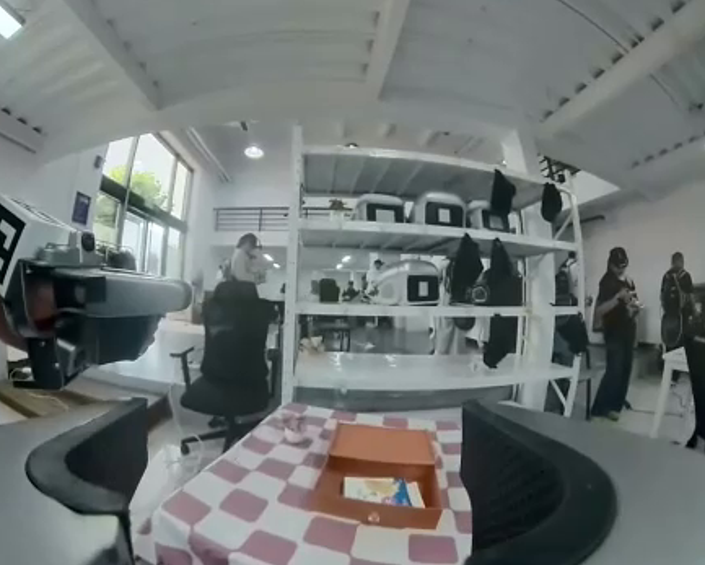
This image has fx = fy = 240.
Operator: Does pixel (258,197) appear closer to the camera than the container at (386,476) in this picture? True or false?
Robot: False
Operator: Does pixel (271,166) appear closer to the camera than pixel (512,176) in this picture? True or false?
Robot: False
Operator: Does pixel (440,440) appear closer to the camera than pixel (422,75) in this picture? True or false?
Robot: True
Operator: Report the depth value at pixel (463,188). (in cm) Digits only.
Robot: 169
